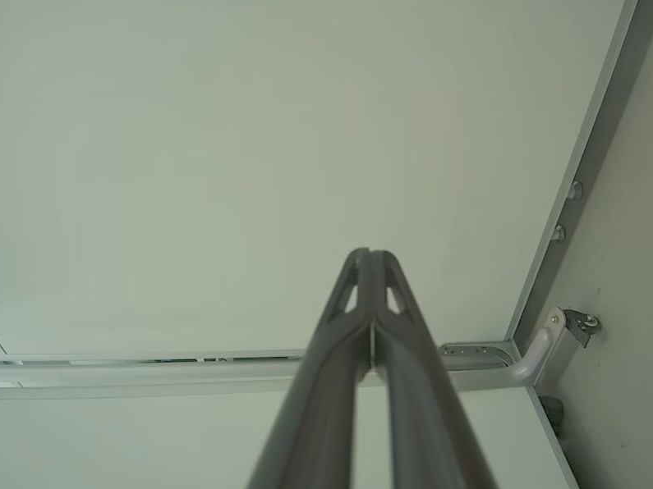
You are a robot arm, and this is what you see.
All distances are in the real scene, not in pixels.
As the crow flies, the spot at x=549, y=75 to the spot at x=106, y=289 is 83.2cm.
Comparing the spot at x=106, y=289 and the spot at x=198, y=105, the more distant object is the spot at x=106, y=289.
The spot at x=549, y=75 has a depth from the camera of 55.0cm.
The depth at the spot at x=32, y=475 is 67.9cm.
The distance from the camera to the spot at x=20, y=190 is 65.3cm.
